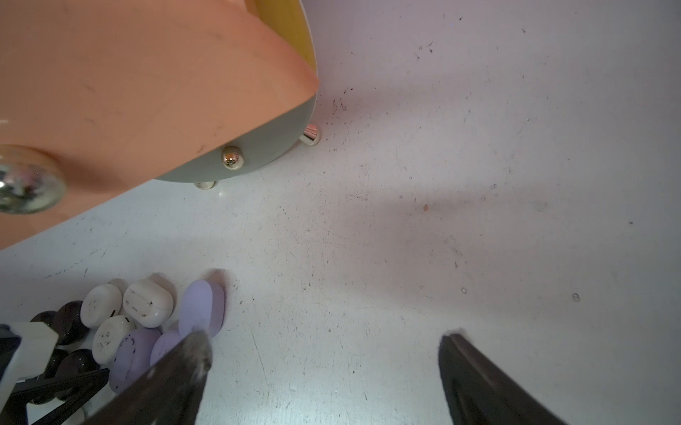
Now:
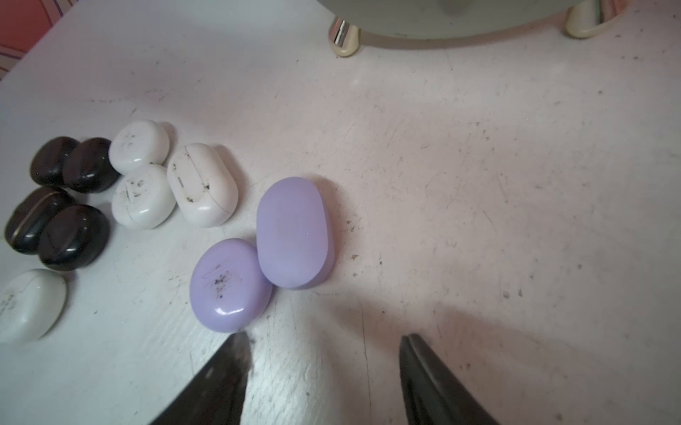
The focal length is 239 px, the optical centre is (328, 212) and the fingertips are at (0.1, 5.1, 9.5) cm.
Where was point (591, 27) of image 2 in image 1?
[312, 142]
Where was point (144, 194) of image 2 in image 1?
[112, 340]
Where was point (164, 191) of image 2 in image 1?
[124, 330]
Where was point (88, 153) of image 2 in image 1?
[65, 319]
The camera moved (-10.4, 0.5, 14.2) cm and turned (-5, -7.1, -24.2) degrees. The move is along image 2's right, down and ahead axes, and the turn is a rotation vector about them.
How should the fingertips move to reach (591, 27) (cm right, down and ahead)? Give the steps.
In image 1: (312, 142)
Lens distortion: small
With the camera's turn undone = (312, 142) rotated by (5, 7.1, 24.2) degrees = (376, 125)
Disparity in x = 376 - 591 = -215 px
Pixels from centre = 376 - 328 = 48 px
Depth = (focal length · move right - pixels from centre · move ahead) / disparity = (239 · (-10.4) - 48 · 14.2) / (-215) = (-2485.6 - 681.6) / (-215) = -3167.2 / (-215) = 14.7 cm
Right of the camera ≈ 16.3 cm
Down from the camera ≈ -10.6 cm
Offset = (right, down, depth) - fingertips = (16.3, -10.6, 14.7) - (0.1, 5.1, 9.5) = (16.2, -15.7, 5.2) cm
If I closed now, would that point be between the fingertips? no
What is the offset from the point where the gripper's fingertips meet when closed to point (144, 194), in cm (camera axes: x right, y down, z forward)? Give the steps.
In image 1: (112, 340)
Lens distortion: small, but non-square pixels can throw off triangulation
Estimated depth ≈ 17.1 cm
Right of the camera = (x - centre x) · depth / focal length = (144 - 328) · 17.1 / 239 = -13.2 cm
Down from the camera = (y - centre y) · depth / focal length = (194 - 212) · 17.1 / 239 = -1.3 cm
Offset = (right, down, depth) - fingertips = (-13.2, -1.3, 17.1) - (0.1, 5.1, 9.5) = (-13.3, -6.4, 7.6) cm
If I closed now, would that point be between the fingertips? no
